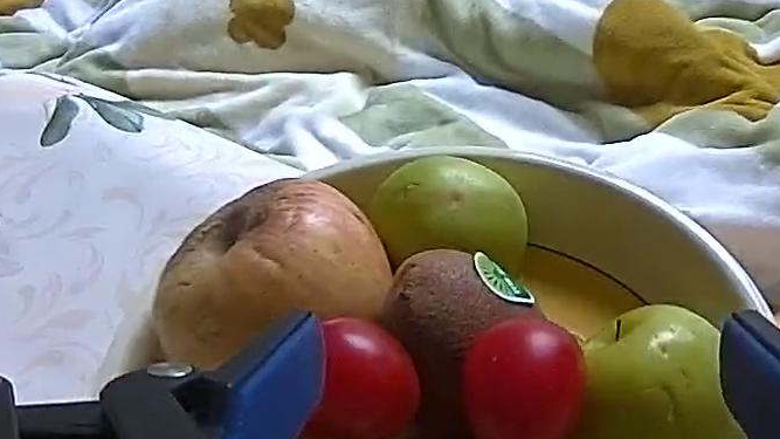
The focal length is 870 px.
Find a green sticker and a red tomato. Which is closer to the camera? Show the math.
Green sticker: at (492, 274), depth ≈ 22.4 cm
Red tomato: at (525, 374), depth ≈ 18.6 cm
Depths: 18.6 < 22.4
Closer: red tomato
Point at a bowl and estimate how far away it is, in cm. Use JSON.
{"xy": [609, 247], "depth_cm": 28.1}
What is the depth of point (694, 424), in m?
0.194
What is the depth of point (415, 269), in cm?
21.6
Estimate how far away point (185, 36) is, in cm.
71.0
